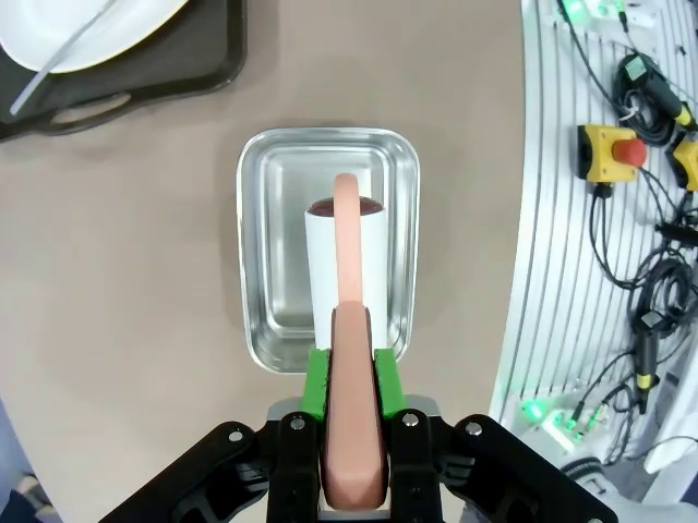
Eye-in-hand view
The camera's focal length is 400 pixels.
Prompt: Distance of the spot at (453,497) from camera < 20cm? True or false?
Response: false

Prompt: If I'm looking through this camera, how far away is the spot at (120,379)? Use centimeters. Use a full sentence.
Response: Looking through the camera, the spot at (120,379) is about 34.2cm away.

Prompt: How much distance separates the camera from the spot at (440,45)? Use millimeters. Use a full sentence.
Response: The spot at (440,45) has a depth from the camera of 296mm.

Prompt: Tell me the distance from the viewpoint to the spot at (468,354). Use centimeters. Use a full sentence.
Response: In camera coordinates, the spot at (468,354) has a depth of 37.8cm.

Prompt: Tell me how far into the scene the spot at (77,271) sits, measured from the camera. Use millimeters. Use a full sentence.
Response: The range from the camera to the spot at (77,271) is 309mm.

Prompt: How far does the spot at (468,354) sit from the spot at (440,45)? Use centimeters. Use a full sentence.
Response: The real-world distance between the spot at (440,45) and the spot at (468,354) is approximately 29.3cm.

